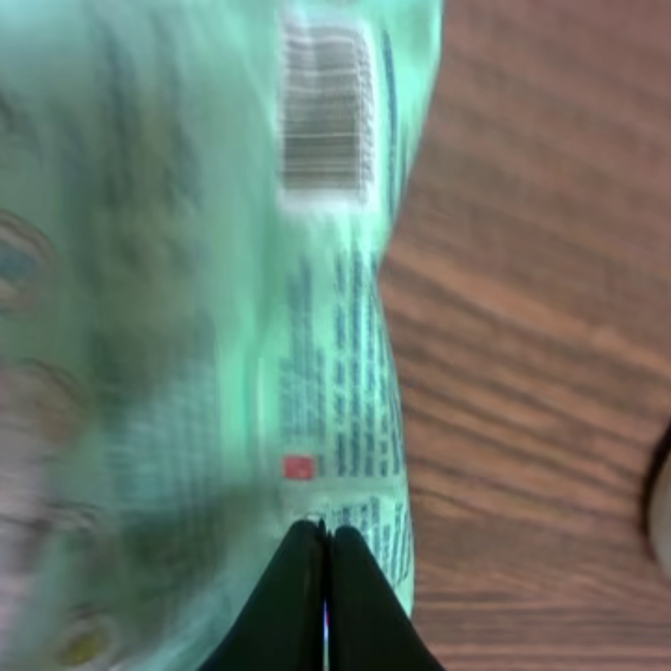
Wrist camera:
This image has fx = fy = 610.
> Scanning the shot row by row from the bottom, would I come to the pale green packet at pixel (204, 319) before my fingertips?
No.
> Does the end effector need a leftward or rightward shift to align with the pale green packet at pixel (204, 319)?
Left.
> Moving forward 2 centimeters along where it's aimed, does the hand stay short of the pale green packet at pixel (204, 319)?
Yes.
